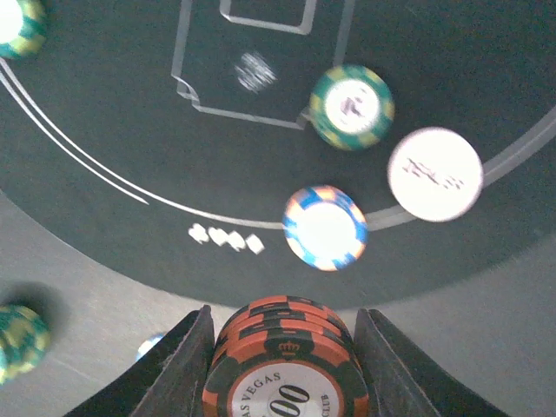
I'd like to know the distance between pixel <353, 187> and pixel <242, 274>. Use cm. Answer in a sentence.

Between pixel <353, 187> and pixel <242, 274>, the distance is 7.9 centimetres.

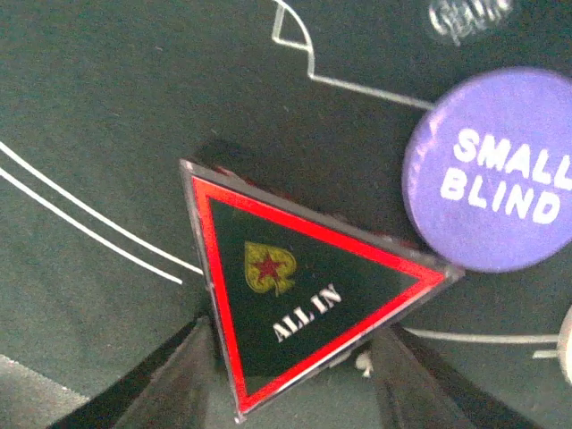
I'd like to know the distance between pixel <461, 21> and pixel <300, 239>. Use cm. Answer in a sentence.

Between pixel <461, 21> and pixel <300, 239>, the distance is 5.9 centimetres.

